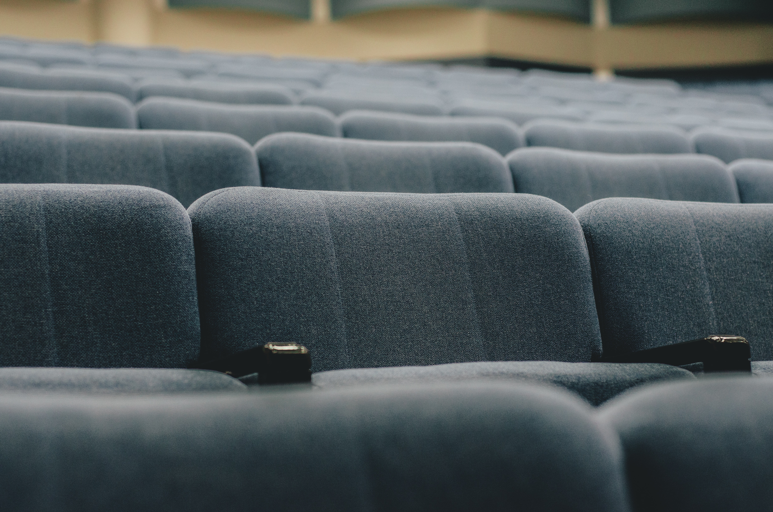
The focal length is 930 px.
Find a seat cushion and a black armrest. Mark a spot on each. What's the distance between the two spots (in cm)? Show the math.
Seat cushion: at (393, 277), depth ≈ 117.8 cm
Black armrest: at (697, 353), depth ≈ 109.1 cm
Difference in the image plane ≈ 36.7 cm
Depth difference = 117.8 - 109.1 = 8.7 cm
Distance = sqrt(difference in the image plane^2 + depth difference^2) = sqrt(36.7^2 + 8.7^2) = 37.7 cm
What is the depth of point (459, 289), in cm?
120.0
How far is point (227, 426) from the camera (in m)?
0.69
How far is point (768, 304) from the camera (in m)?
1.30
